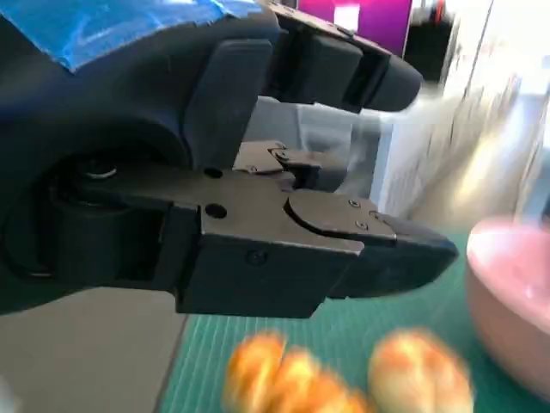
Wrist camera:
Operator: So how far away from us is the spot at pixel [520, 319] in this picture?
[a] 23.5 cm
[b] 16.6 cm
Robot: a
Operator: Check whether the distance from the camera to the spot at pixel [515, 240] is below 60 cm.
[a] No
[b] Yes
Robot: b
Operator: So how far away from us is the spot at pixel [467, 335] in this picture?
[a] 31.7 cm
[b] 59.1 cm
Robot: a
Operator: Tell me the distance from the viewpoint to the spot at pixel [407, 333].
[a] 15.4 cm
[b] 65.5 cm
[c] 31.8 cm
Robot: c
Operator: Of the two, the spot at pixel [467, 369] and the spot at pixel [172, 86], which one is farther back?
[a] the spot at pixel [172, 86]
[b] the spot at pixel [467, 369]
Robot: b
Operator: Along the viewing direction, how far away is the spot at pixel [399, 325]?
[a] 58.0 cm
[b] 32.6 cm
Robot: b
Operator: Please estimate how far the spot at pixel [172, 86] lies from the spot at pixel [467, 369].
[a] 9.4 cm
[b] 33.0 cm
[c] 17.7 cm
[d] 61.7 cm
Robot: b
